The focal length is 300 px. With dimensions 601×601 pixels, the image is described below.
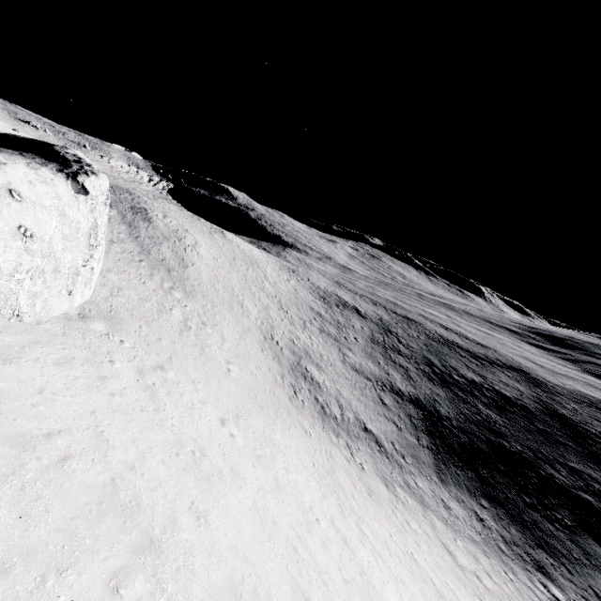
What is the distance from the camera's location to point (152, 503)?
8914mm

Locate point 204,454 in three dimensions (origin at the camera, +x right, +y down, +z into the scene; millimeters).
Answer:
(-4319, 6932, 13484)

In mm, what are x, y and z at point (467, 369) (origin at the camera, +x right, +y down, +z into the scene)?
(34772, 14399, 62688)

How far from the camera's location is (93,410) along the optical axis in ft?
35.8

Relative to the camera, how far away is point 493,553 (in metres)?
25.4

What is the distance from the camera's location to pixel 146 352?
1838 centimetres

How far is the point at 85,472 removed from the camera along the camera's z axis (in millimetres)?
8320

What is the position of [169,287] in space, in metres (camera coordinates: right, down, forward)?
(-12.82, -1.24, 29.41)

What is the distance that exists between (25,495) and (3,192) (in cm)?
1138

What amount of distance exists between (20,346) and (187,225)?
3849 centimetres

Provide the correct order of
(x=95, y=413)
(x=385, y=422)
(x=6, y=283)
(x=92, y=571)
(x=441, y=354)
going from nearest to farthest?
(x=92, y=571) → (x=95, y=413) → (x=6, y=283) → (x=385, y=422) → (x=441, y=354)

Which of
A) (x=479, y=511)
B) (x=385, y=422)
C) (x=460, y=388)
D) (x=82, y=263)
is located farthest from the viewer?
(x=460, y=388)

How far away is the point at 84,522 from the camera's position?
23.1 feet

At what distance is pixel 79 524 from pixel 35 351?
7.56m

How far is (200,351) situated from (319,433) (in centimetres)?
1337

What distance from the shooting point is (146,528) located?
802 cm

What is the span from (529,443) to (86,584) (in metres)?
54.9

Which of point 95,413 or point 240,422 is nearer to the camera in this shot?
point 95,413

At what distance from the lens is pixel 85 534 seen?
268 inches

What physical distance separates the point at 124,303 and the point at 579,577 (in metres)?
43.8

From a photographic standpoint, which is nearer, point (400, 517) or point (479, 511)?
point (400, 517)

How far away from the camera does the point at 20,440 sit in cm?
785

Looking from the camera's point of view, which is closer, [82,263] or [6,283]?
[6,283]
